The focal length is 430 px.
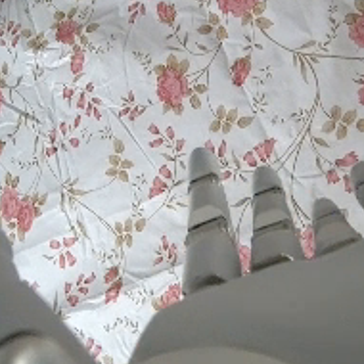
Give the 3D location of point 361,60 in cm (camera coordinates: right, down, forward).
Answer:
(25.9, -16.2, 59.4)

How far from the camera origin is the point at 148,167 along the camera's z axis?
0.722m

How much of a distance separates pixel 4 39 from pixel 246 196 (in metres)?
0.567

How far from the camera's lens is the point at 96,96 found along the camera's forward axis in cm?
76.1

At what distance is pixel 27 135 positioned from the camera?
827mm

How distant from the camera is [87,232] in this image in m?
0.761

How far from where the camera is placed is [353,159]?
1.918 ft

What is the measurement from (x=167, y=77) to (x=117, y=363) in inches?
17.18

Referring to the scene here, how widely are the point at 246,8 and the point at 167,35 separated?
0.139 meters

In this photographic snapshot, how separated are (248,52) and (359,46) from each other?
16.8 centimetres

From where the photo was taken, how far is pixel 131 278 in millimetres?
715

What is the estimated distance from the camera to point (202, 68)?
694mm

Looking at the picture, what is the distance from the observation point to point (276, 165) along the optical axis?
0.635 meters

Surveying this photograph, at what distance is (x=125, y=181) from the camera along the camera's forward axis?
28.93 inches

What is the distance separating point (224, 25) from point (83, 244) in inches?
16.59

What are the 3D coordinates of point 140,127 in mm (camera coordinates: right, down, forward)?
(-68, -87, 726)

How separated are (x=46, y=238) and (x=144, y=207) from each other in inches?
7.74

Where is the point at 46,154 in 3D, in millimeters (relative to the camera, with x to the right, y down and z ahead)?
(-248, -49, 805)
